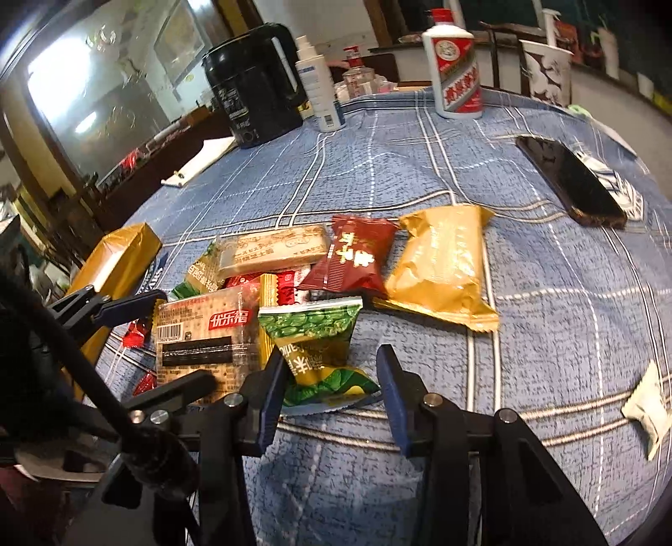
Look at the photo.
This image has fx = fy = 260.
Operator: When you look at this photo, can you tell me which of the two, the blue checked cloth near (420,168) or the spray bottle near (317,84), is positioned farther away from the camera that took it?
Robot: The spray bottle is the farther one.
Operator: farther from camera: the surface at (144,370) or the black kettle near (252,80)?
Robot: The black kettle near (252,80) sits farther back.
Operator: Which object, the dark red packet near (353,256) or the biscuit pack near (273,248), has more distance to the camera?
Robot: The biscuit pack lies farther out.
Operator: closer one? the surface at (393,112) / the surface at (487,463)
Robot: The nearer one is the surface at (487,463).
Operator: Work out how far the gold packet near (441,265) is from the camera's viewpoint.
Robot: Somewhere near 12.1 cm.
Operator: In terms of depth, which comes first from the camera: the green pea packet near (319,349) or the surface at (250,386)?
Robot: The surface at (250,386) sits closer.
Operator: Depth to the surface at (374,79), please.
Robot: About 33.5 cm from the camera.
